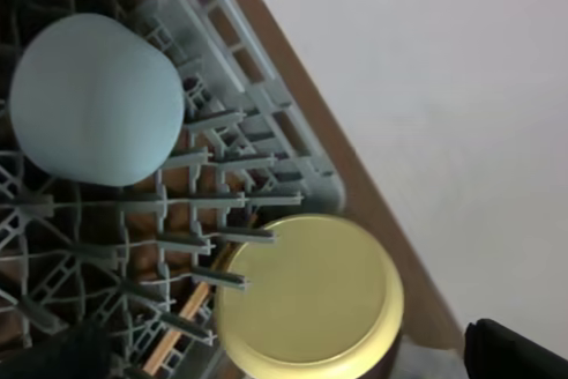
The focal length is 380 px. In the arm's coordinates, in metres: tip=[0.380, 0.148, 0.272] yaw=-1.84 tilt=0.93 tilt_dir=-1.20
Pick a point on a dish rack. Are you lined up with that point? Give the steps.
Dish rack: at (67, 252)
Where the gripper would land, going straight down: (17, 261)
Offset right in the image: about 0.034 m
Offset up in the image: about 0.005 m
Image right, in the arm's axes = (cos(yaw), sin(yaw)) = (cos(-1.84), sin(-1.84)) = (-0.266, -0.964)
Image up, in the arm's axes = (-sin(yaw), cos(yaw)) = (0.964, -0.266)
Move = offset right * image right + offset up * image up = 0.034 * (-0.266, -0.964) + 0.005 * (0.964, -0.266) = (-0.004, -0.034) m
New position = tip + move = (0.380, 0.148) + (-0.004, -0.034) = (0.376, 0.114) m
Distance to move = sqrt((-0.004)^2 + (-0.034)^2) = 0.034 m
Lined up (within 0.02 m)? 0.034 >= 0.02, so no
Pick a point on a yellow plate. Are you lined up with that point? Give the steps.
Yellow plate: at (308, 328)
Where the gripper would land, going straight down: (17, 261)
Offset right in the image: about 0.187 m
Offset up in the image: about -0.060 m
Image right, in the arm's axes = (cos(yaw), sin(yaw)) = (cos(-1.84), sin(-1.84)) = (-0.266, -0.964)
Image up, in the arm's axes = (-sin(yaw), cos(yaw)) = (0.964, -0.266)
Move = offset right * image right + offset up * image up = 0.187 * (-0.266, -0.964) + (-0.060) * (0.964, -0.266) = (-0.108, -0.164) m
New position = tip + move = (0.380, 0.148) + (-0.108, -0.164) = (0.272, -0.016) m
Distance to move = sqrt((-0.108)^2 + (-0.164)^2) = 0.196 m
Lined up (within 0.02 m)? 0.196 >= 0.02, so no
